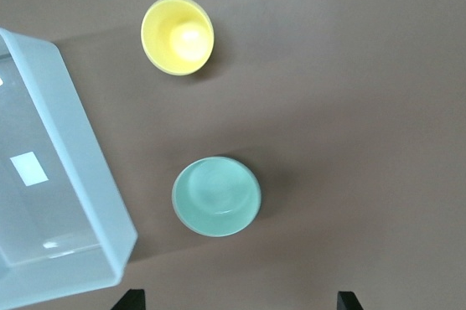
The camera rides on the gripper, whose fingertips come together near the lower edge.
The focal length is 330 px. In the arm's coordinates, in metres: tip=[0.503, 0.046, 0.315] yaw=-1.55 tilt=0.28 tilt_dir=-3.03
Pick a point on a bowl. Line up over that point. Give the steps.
Bowl: at (216, 191)
Where the gripper would land: (249, 135)
Offset right in the picture ≈ -0.053 m
Offset up in the picture ≈ -0.085 m
Picture right, in the arm's axes = (cos(yaw), sin(yaw)) = (cos(-1.55), sin(-1.55)) = (0.021, -1.000)
Picture up, in the arm's axes = (-sin(yaw), cos(yaw)) = (1.000, 0.021)
Move = offset right × picture right + offset up × picture up = -0.053 × (0.021, -1.000) + (-0.085) × (1.000, 0.021) = (-0.086, 0.051) m
New position = tip + move = (0.503, 0.046) + (-0.086, 0.051) = (0.417, 0.097) m
Distance to move = √((-0.086)² + 0.051²) = 0.100 m
Lined up already (within 0.02 m)? 0.100 ≥ 0.02, so no
